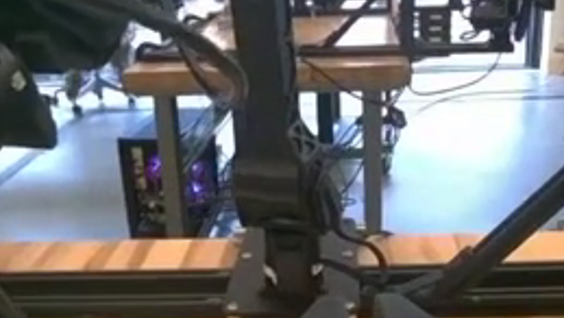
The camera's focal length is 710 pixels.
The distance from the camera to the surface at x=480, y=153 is 340.0 centimeters.
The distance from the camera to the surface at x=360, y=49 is 190.8 centimeters.
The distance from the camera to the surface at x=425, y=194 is 294.7 centimeters.
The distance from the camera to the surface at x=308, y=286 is 64.7 centimeters.
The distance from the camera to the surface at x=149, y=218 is 242.6 centimeters.
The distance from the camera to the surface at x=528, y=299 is 63.5 centimeters.
